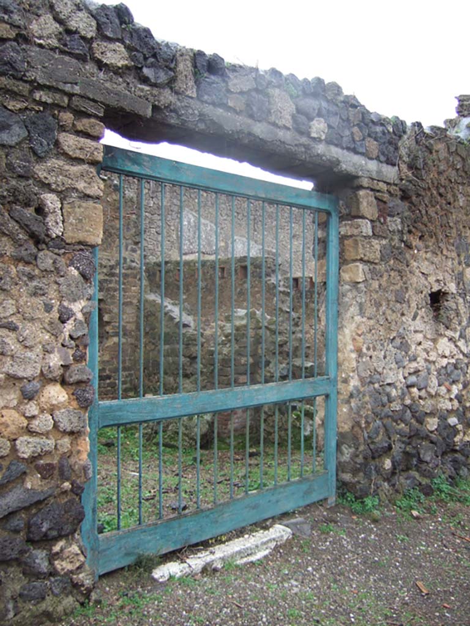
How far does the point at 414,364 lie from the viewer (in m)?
4.33

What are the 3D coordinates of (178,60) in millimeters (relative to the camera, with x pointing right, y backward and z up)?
(-310, -2861, 1387)

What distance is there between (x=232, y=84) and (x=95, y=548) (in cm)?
269

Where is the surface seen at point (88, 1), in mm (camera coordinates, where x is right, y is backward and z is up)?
(-727, -2588, 1546)

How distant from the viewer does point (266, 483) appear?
3873mm

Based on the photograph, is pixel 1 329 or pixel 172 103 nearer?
pixel 1 329

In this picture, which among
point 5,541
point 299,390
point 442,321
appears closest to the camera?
point 5,541

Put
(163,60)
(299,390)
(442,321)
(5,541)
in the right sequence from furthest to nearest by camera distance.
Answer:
(442,321) → (299,390) → (163,60) → (5,541)

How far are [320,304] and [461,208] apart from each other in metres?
1.83

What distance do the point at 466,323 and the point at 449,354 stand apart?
0.40 meters

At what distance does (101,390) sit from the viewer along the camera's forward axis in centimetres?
778

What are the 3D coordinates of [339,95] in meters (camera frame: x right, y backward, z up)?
(0.75, -3.75, 1.56)

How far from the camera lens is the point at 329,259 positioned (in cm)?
392

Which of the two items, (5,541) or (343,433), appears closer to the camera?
(5,541)

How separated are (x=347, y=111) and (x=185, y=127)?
147 centimetres

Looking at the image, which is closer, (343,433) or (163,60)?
(163,60)

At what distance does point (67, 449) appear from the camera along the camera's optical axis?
96.8 inches

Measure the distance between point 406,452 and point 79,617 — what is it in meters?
2.79

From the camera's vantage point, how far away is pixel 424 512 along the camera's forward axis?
405 cm

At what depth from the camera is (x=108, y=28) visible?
259 cm

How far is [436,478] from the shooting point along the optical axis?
4.39m

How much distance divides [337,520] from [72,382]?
2257mm

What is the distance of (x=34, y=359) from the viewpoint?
2367mm
